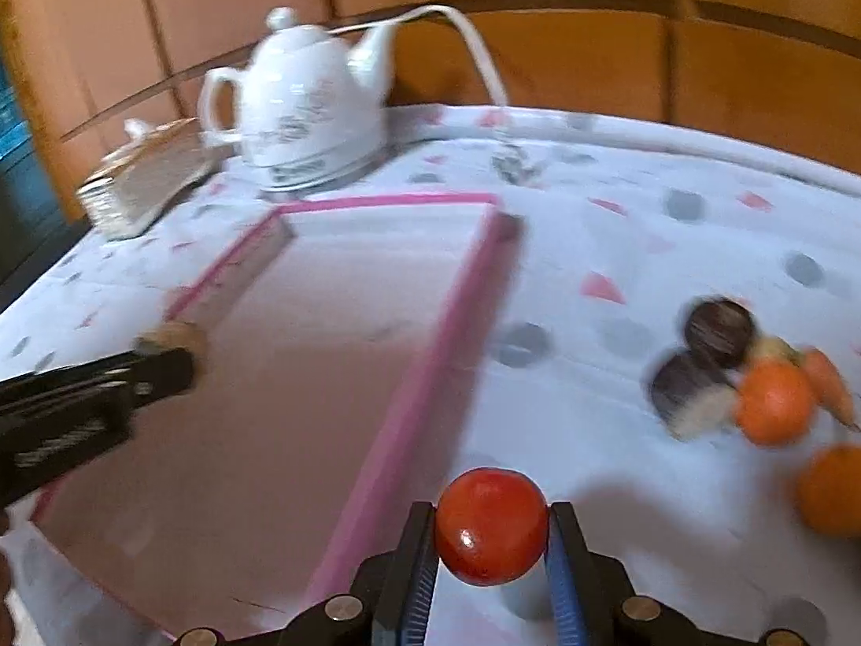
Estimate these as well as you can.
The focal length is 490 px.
Input: Would the dark fruit seen at (721, 328) need a longer hook than the smooth red round fruit seen at (489, 517) to pull it in to the camera?
Output: yes
Input: Would moving the gripper leftward in the image take it from the dark fruit seen at (721, 328) toward the smooth red round fruit seen at (489, 517)?
Output: yes
Input: Hauling the dark fruit seen at (721, 328) over to the smooth red round fruit seen at (489, 517), which side of the dark fruit seen at (721, 328) is the leading side, right or left?
Output: left
